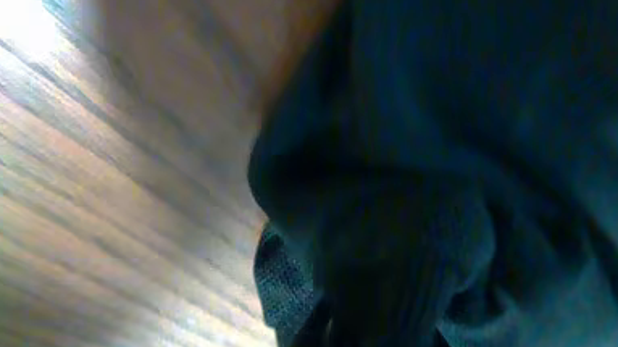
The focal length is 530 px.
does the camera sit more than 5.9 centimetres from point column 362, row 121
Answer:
Yes.
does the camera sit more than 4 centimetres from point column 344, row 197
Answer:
Yes.
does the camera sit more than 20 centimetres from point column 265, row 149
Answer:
No.
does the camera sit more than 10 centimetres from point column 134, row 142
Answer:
No.
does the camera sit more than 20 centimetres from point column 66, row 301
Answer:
No.
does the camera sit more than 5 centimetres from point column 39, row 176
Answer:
Yes.
